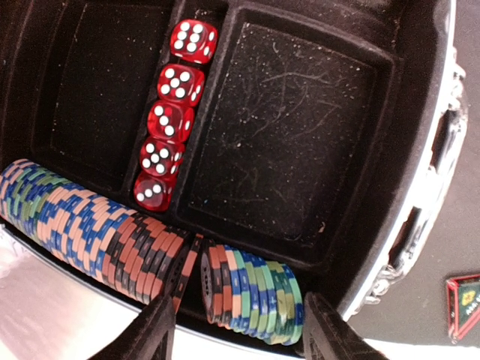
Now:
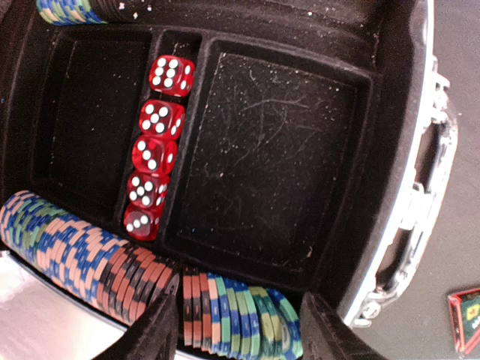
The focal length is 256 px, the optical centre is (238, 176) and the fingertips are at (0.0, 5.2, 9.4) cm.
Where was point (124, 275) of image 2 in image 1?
[133, 245]
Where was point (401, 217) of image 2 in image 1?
[416, 196]
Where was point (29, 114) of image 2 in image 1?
[33, 77]
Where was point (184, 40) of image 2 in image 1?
[206, 8]
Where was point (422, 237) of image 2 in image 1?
[429, 220]
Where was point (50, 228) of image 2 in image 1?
[53, 197]
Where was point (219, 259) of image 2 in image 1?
[232, 232]
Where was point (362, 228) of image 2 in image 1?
[380, 203]
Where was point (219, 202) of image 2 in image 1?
[234, 173]
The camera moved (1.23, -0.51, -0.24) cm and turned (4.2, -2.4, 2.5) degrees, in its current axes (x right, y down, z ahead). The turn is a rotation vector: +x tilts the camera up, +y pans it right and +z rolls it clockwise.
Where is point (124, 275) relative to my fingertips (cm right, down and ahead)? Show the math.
Same point in image 1: (133, 245)
Lens distortion: too large to triangulate
Depth ≈ 9.8 cm
Right of the camera ≈ -4.9 cm
Down from the camera ≈ 4.3 cm
Offset = (right, down, depth) - fingertips = (-4.9, 4.3, 9.8) - (0.0, 5.2, 9.4) = (-4.9, -0.9, 0.4) cm
Would closing now pinch that exact spot? maybe
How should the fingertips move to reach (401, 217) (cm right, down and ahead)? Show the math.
Same point in image 1: (416, 196)
Lens distortion: too large to triangulate
Depth ≈ 8.4 cm
Right of the camera ≈ 6.3 cm
Down from the camera ≈ 1.6 cm
Offset = (right, down, depth) - fingertips = (6.3, 1.6, 8.4) - (0.0, 5.2, 9.4) = (6.3, -3.6, -1.0) cm
Would closing now pinch that exact spot? no
